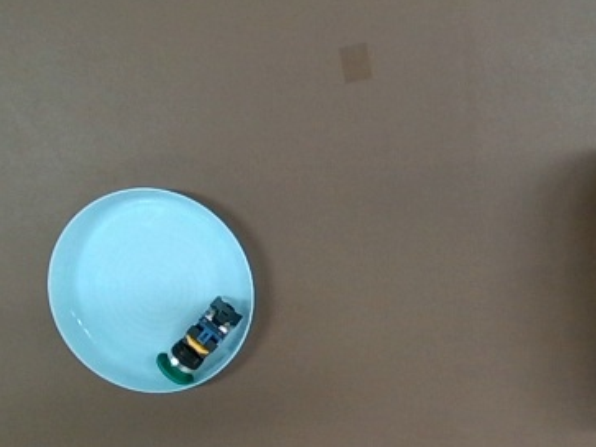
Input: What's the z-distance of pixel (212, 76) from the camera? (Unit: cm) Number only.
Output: 57.1
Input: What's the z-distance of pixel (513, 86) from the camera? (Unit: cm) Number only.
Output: 53.5
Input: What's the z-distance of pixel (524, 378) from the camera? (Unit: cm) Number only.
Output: 55.2
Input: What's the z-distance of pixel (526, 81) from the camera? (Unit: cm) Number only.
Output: 53.3
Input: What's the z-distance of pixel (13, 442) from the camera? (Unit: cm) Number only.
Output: 62.6
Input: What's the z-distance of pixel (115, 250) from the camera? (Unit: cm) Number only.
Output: 59.4
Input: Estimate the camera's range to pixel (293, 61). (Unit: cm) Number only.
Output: 56.0
